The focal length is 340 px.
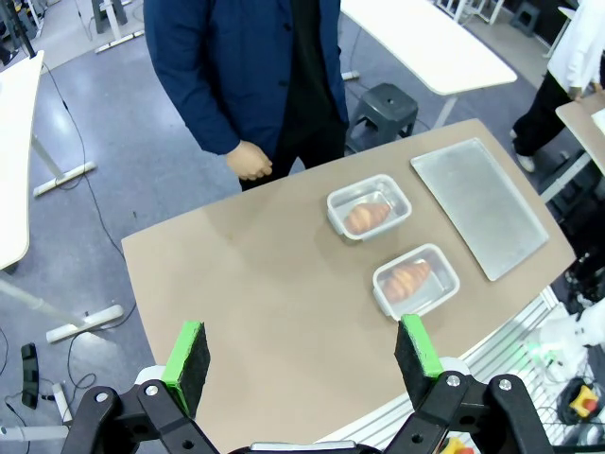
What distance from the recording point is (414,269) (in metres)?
0.767

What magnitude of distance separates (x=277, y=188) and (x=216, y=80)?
1.011 ft

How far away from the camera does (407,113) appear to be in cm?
169.0

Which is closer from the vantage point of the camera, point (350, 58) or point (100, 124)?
point (100, 124)

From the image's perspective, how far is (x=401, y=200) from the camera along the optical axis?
823mm

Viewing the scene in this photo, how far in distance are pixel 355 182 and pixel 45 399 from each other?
182.0cm

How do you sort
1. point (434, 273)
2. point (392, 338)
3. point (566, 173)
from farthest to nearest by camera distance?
1. point (566, 173)
2. point (434, 273)
3. point (392, 338)

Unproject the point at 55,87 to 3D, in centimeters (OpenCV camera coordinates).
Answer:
(-214.6, -125.7, 224.1)

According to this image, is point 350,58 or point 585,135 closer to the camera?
point 585,135

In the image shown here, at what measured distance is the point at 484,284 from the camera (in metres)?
0.791

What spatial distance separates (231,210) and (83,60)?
2.880 m

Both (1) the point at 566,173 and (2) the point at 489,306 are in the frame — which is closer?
(2) the point at 489,306

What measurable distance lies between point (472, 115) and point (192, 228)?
94.55 inches

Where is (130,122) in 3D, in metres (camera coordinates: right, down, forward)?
(-1.178, -0.754, 2.080)

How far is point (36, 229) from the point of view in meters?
1.684

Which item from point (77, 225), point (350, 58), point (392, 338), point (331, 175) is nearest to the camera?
point (392, 338)

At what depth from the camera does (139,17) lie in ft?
9.215

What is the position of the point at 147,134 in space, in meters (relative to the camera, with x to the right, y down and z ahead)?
(-1.011, -0.638, 2.035)

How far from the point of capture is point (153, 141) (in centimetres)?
201.1

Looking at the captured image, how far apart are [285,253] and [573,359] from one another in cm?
91.0

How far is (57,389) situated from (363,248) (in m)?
1.634

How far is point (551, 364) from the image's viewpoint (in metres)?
0.781

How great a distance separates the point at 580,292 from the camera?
167.1 cm
